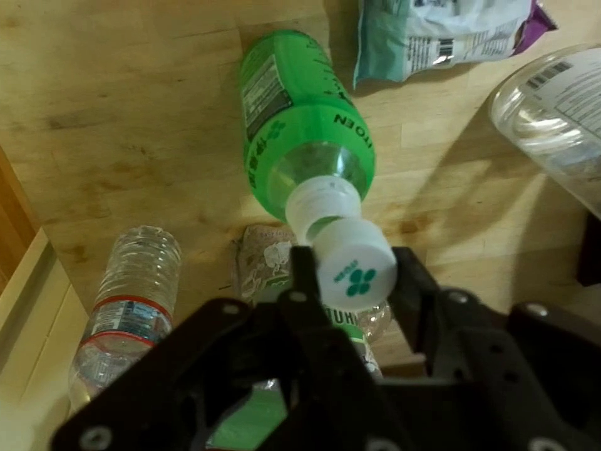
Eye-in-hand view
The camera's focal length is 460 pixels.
Depth-wise, how much farther is the white lid at (352, 266) than the point at (290, 401)?
It's 42 mm deeper.
If I'm looking through this camera, how far away is the point at (355, 270)?
The camera is 153 mm from the point at (355, 270).
Please tell me the depth of the point at (138, 185) as seen from the camera.
Around 385 mm.
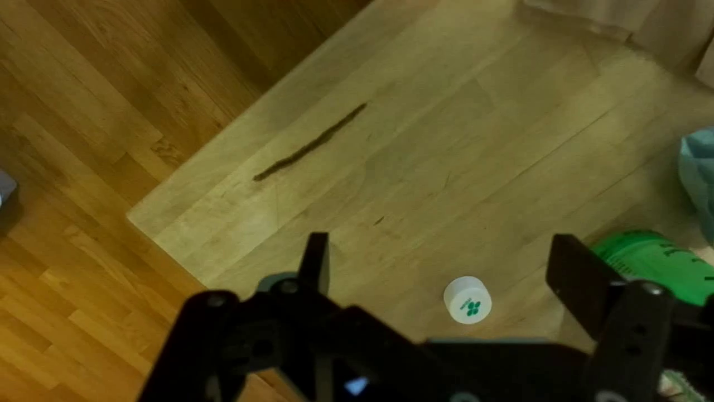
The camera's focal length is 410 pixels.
If I'm looking through this camera, how far away is the white lid at (468, 301)?
The camera is 277 mm from the white lid at (468, 301).
Please tell me the depth of the table at (391, 185) as seen from the camera.
Around 259 mm.
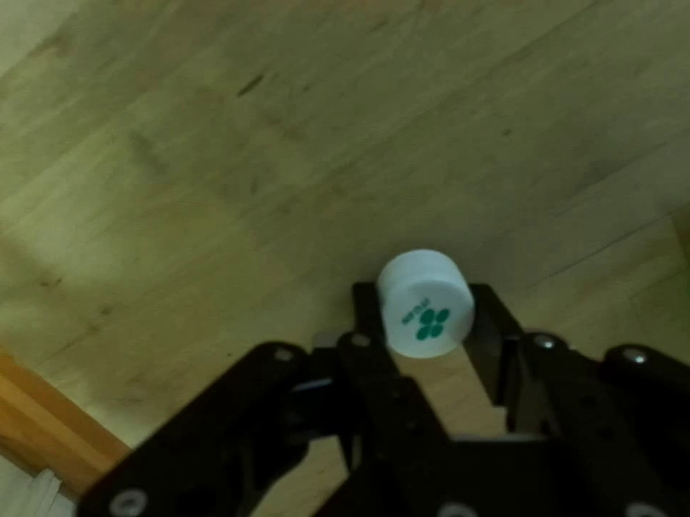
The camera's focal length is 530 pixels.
If I'm looking through this camera, how far away is the point at (616, 189)?
The camera is 161 mm from the point at (616, 189).
Please tell me the depth of the point at (659, 162) as seen from the camera.
Around 158 mm.
